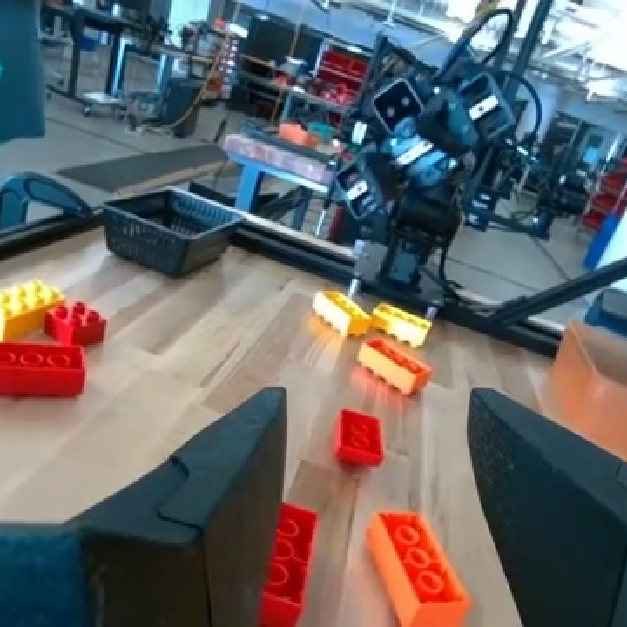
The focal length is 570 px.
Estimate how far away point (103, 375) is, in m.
0.413
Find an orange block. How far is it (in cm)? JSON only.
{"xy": [427, 593], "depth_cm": 28.9}
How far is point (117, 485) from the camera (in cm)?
32.1
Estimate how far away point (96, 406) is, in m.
0.377
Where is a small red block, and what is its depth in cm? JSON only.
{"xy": [75, 323], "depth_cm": 42.7}
